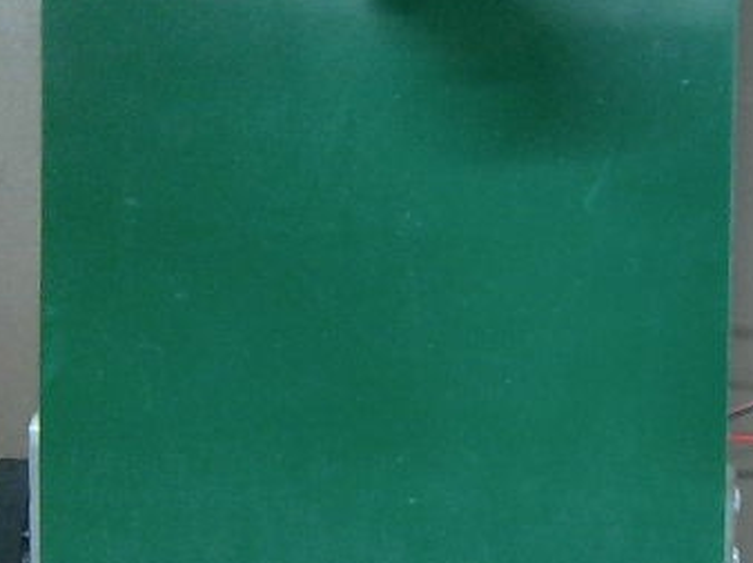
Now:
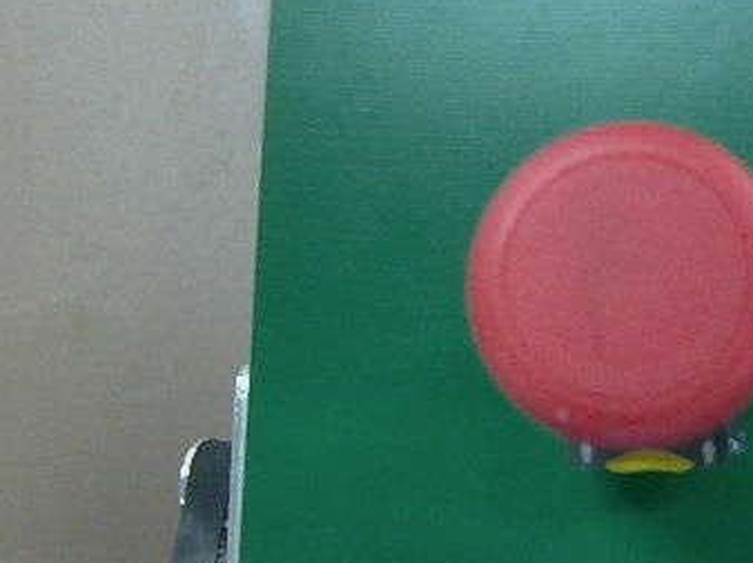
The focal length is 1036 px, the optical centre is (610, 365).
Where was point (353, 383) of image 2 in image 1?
[139, 432]
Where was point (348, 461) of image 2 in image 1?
[139, 500]
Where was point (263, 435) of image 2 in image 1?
[58, 478]
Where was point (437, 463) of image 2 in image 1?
[219, 499]
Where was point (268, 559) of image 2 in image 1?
out of view
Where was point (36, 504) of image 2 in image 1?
out of view
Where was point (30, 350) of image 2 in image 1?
out of view
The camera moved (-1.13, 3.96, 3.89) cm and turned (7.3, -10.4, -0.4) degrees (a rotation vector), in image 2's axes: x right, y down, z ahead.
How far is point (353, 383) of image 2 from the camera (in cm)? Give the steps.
Same point in image 1: (139, 432)
Lens distortion: small
With the camera's turn undone = (139, 432) rotated by (-7.3, 10.4, 0.4) degrees = (345, 556)
Shift in y = 556 − 383 = 173 px
Pixels from centre = 556 − 365 = 191 px
Depth = (focal length × move down − pixels from centre × move ahead) / shift = (1036 × 3.96 − 191 × 3.89) / 173 = (4102.56 − 742.99) / 173 = 3359.57 / 173 = 19.4 cm
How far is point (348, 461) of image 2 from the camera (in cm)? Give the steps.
Same point in image 1: (139, 500)
Lens distortion: small
With the camera's turn undone = (139, 500) rotated by (-7.3, 10.4, 0.4) degrees = (341, 622)
Shift in y = 622 − 461 = 161 px
Pixels from centre = 622 − 365 = 257 px
Depth = (focal length × move down − pixels from centre × move ahead) / shift = (1036 × 3.96 − 257 × 3.89) / 161 = (4102.56 − 999.73) / 161 = 3102.83 / 161 = 19.3 cm
